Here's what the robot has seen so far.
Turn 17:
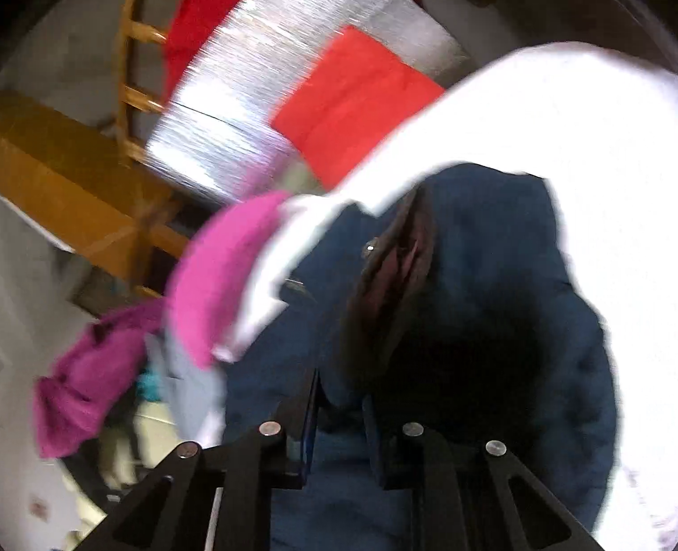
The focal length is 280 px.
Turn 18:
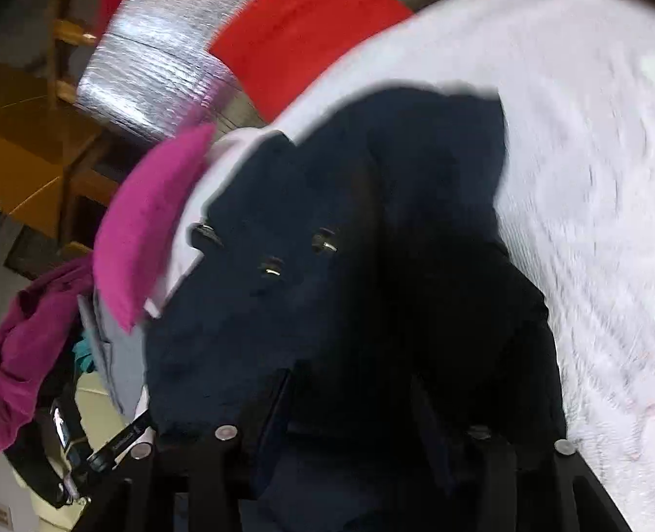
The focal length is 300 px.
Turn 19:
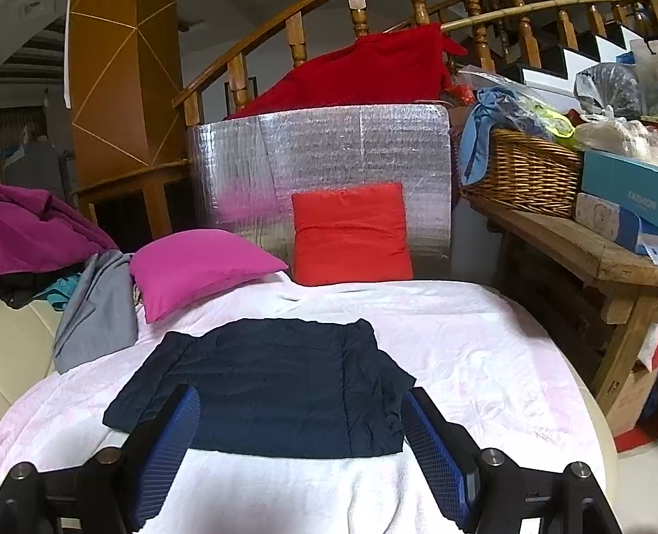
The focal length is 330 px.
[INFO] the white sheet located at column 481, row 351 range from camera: 63.8 centimetres
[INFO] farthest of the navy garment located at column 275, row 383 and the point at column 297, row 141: the point at column 297, row 141
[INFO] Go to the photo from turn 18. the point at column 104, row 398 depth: 57.7 centimetres
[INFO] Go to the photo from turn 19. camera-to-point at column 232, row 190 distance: 125.5 centimetres
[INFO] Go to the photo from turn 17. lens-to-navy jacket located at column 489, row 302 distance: 13.3 centimetres
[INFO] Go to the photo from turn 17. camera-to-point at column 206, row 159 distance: 81.5 centimetres
